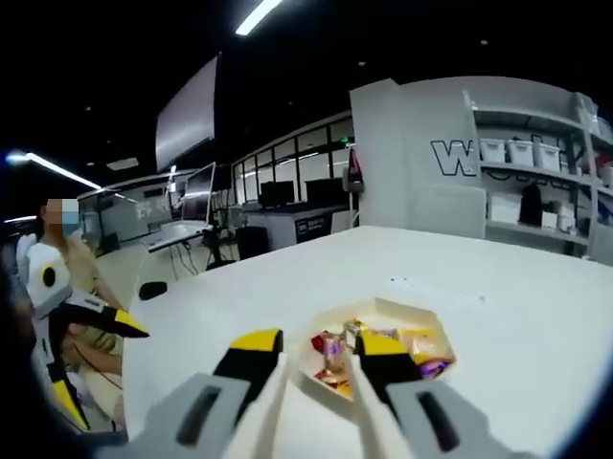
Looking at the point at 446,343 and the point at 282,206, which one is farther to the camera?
the point at 282,206

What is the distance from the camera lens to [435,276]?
0.452 meters

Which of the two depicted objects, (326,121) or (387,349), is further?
(326,121)

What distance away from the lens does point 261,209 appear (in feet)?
9.617

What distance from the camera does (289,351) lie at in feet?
0.865

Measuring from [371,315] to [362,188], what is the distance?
2410 millimetres

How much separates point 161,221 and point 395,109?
6.370 metres

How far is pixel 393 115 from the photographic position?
2.077 metres

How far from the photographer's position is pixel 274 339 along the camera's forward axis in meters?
0.092

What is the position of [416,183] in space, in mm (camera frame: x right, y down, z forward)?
(1278, -717, 2276)

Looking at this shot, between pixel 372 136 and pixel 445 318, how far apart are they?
2.588 metres

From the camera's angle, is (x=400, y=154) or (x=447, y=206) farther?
(x=400, y=154)

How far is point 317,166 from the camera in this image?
3.910m

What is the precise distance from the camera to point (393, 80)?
1922 mm

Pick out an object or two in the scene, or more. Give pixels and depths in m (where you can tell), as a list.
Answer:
- tray [383,308]: 0.322 m
- person [72,273]

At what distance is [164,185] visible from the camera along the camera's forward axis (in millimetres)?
4714

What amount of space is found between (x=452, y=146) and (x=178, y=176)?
22.256 feet

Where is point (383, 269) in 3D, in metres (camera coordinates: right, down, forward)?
(0.188, 0.085, 0.536)
